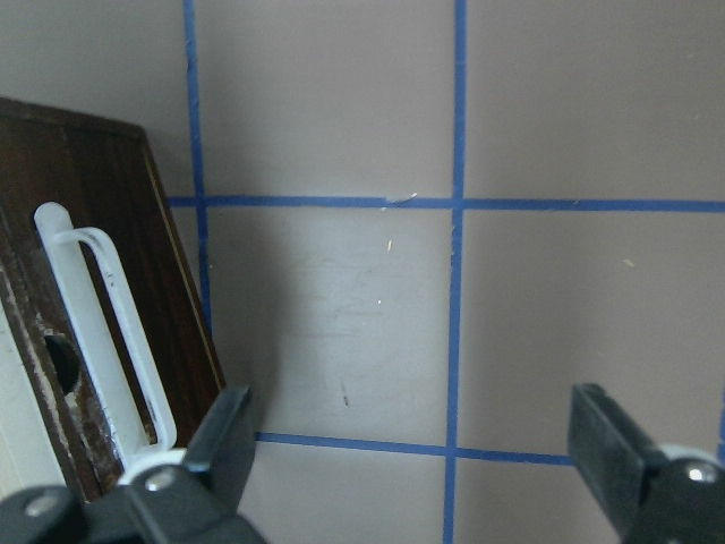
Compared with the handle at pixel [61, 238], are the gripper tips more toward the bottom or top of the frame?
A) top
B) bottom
B
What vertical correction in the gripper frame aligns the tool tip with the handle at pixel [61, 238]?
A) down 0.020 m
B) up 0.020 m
B
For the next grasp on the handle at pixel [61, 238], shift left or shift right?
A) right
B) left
B
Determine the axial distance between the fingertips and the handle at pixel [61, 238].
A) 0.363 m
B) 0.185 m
B
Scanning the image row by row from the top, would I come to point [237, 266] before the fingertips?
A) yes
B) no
A
